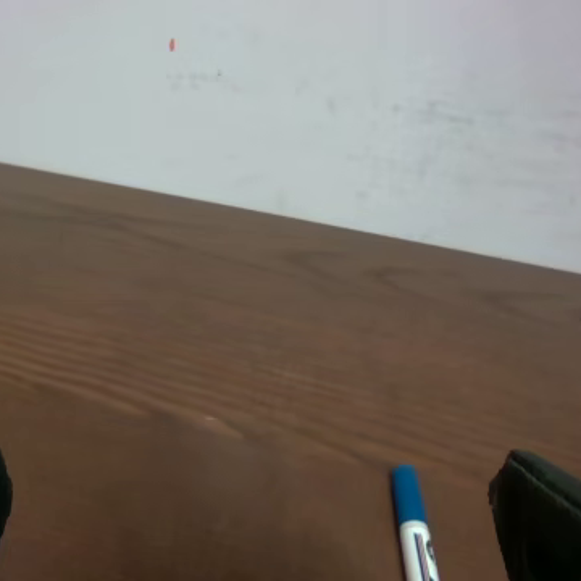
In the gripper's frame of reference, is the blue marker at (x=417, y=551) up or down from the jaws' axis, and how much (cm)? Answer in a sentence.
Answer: The up/down move of the end effector in its own frame that lines it up with the blue marker at (x=417, y=551) is 15.5 cm down.
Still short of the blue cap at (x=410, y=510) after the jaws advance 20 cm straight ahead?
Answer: No.
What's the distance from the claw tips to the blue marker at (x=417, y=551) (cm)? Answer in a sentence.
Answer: The blue marker at (x=417, y=551) is located 20.5 cm from the end effector's fingertips.
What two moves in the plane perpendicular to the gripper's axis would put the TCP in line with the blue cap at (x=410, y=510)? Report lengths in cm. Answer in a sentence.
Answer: To center the blue cap at (x=410, y=510) on the tool axis, the gripper moves 8.7 cm right and 15.4 cm down.
